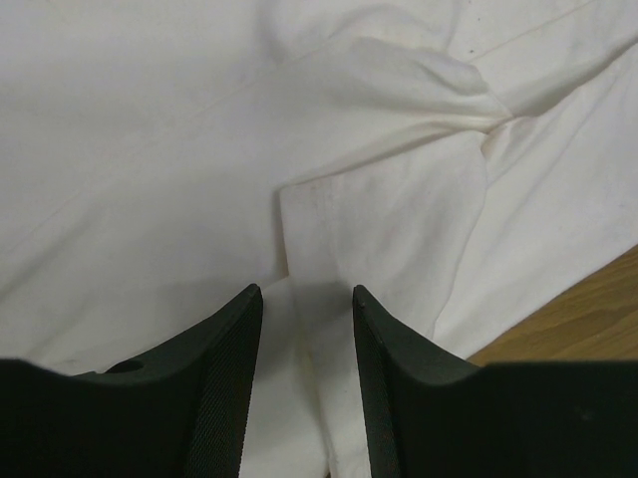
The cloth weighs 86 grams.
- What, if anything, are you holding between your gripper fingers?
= Nothing, the fingers are open
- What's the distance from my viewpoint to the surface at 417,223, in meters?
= 0.170
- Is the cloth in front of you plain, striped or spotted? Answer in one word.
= Plain
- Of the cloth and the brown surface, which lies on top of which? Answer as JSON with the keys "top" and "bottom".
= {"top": "cloth", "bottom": "brown surface"}
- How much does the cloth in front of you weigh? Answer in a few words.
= 86 grams
